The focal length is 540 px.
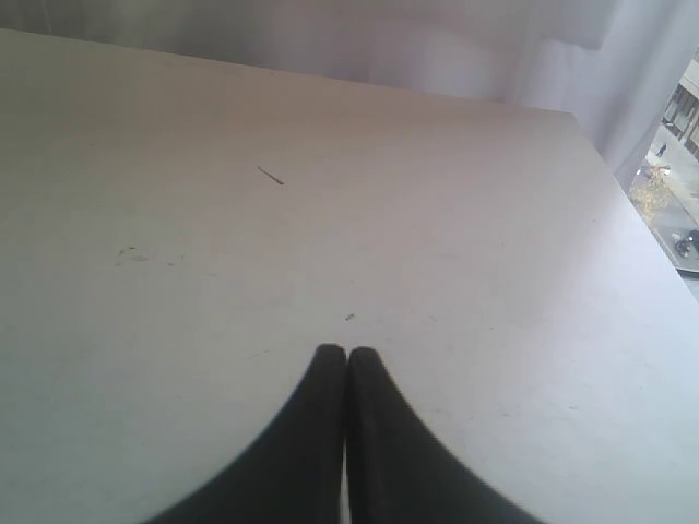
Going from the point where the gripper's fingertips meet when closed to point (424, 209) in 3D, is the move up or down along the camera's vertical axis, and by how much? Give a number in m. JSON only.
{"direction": "up", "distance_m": 0.054}

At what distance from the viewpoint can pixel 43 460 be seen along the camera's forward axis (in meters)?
0.243

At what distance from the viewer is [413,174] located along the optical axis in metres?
0.487

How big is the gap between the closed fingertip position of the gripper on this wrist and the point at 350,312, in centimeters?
21.7

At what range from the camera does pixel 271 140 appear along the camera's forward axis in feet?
1.678

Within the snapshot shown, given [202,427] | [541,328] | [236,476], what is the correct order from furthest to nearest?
[541,328] → [202,427] → [236,476]

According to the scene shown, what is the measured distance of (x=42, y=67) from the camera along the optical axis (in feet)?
1.907

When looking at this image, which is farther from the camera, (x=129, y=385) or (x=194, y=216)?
(x=194, y=216)

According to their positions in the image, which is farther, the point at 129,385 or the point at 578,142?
the point at 578,142

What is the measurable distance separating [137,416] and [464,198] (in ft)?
1.011

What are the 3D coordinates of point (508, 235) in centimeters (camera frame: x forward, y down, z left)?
(42.4, 0.0, -12.6)

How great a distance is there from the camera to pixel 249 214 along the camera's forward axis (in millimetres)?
410

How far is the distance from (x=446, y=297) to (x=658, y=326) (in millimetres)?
138

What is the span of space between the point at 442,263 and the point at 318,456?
321 millimetres

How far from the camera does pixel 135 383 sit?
11.01 inches

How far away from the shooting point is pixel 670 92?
0.638 meters

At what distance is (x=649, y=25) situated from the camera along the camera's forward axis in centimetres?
60.9

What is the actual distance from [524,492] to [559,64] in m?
0.537

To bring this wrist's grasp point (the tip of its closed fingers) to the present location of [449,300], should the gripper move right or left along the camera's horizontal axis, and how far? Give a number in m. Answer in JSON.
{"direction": "right", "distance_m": 0.067}

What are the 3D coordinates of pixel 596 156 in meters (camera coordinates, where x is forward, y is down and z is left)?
(0.551, -0.080, -0.252)

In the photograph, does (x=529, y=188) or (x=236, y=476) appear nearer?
(x=236, y=476)

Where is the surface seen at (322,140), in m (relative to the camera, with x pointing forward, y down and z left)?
(0.524, -0.093, 0.025)

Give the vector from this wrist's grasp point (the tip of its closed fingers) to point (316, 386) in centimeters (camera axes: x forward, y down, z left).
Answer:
(-2.4, -0.5, 0.5)

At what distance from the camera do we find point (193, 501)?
61 mm

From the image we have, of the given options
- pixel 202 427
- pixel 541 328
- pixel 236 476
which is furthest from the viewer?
pixel 541 328

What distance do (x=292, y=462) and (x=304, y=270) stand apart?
294 millimetres

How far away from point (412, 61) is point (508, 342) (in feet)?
1.420
